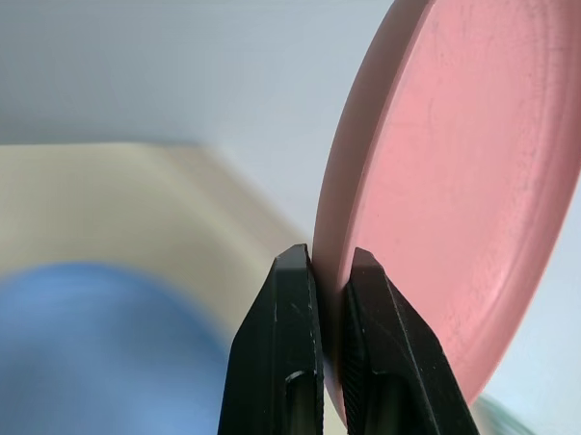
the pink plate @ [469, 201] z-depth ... 0.166 m
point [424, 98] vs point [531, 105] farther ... point [531, 105]
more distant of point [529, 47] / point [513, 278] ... point [513, 278]
